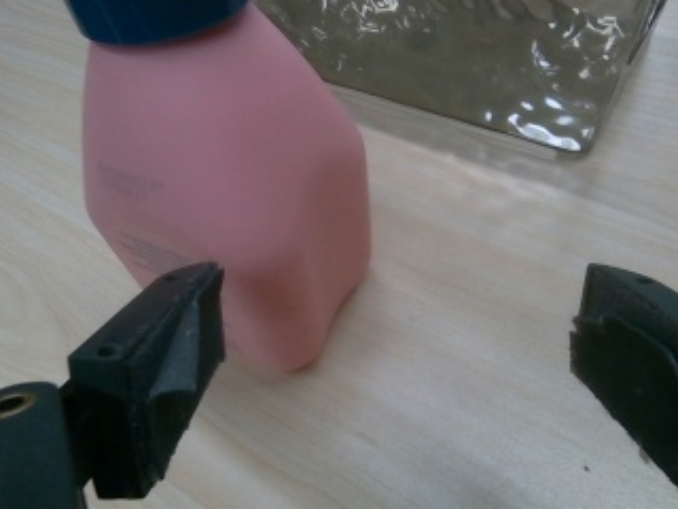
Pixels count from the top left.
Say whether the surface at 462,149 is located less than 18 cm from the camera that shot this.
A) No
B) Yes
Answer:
A)
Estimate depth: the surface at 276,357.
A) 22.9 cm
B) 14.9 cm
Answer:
B)
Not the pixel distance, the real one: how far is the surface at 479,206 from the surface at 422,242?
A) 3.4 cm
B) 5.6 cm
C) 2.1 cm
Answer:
A)
